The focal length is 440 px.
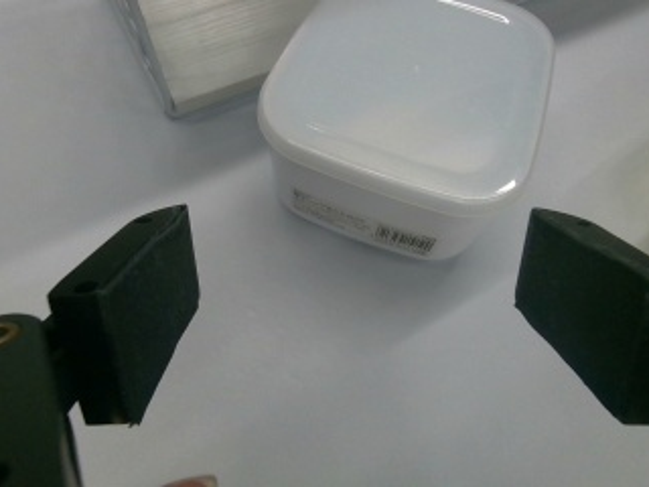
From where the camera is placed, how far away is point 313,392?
0.185 metres

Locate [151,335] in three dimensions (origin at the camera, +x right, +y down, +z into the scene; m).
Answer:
(-0.033, 0.018, 0.084)

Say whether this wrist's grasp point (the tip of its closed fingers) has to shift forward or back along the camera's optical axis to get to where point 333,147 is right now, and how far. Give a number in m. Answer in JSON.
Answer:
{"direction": "forward", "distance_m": 0.059}

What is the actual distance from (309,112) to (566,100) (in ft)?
0.625

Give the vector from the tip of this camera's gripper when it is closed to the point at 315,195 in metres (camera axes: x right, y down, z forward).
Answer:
(-0.010, -0.016, 0.083)

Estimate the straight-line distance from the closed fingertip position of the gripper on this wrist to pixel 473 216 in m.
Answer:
0.075

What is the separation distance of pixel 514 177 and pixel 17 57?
0.287 m

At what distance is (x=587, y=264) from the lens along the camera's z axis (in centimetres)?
8.4

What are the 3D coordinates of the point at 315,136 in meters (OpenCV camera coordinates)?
(-0.003, -0.041, 0.168)

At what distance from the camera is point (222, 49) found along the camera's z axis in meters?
0.258

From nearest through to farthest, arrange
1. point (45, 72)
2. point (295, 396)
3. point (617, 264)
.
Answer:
point (617, 264) < point (295, 396) < point (45, 72)

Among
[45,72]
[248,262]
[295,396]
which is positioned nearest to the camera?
[295,396]

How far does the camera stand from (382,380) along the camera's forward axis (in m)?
0.189

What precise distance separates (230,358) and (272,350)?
1.8 cm

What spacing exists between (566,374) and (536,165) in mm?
116

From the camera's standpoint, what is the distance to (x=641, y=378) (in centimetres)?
7.5

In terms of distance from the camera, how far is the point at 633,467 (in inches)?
7.02

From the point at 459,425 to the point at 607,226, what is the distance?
5.38 inches

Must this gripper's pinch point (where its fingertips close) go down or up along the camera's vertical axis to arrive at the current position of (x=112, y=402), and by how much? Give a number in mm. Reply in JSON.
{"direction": "down", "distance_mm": 32}

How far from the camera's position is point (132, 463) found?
169 mm

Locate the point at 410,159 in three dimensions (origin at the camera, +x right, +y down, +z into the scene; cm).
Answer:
(3.2, -3.2, 16.5)

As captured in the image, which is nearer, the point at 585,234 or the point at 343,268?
the point at 585,234

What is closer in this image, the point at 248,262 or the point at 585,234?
the point at 585,234

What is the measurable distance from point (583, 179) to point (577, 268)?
0.623 ft

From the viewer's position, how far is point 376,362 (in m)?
0.192

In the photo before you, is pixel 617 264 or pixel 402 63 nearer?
pixel 617 264

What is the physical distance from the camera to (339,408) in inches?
7.18
